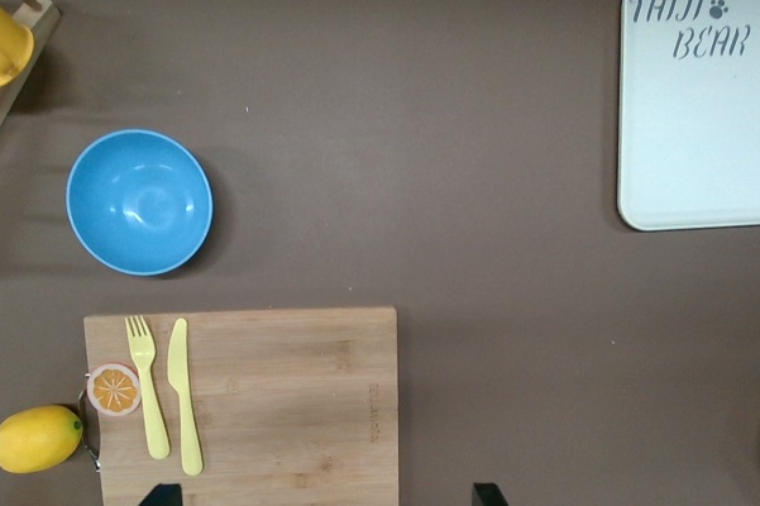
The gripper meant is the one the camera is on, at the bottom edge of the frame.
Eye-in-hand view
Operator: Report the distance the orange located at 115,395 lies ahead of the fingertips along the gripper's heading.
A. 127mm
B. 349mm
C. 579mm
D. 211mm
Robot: B.
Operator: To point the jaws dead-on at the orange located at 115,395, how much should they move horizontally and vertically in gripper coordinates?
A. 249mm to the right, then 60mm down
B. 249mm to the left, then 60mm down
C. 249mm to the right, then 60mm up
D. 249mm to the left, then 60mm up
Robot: B.
